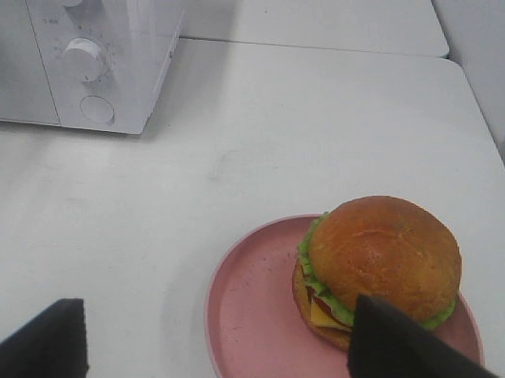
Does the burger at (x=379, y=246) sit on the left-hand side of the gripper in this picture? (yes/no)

no

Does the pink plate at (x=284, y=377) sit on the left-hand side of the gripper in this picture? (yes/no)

no

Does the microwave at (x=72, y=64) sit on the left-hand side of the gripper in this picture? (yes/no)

yes

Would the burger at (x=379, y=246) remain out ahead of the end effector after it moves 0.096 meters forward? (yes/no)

yes

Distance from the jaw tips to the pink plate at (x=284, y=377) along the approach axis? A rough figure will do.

19 centimeters

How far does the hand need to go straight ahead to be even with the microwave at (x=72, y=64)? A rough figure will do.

37 centimeters

